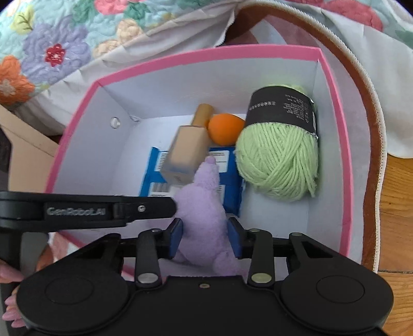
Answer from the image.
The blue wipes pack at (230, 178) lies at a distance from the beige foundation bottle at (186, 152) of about 5.4 centimeters.
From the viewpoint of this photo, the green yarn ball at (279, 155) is 14.4 centimeters away.
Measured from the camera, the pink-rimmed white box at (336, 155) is 11.0 centimeters away.
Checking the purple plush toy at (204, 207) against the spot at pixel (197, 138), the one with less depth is the purple plush toy at (204, 207).
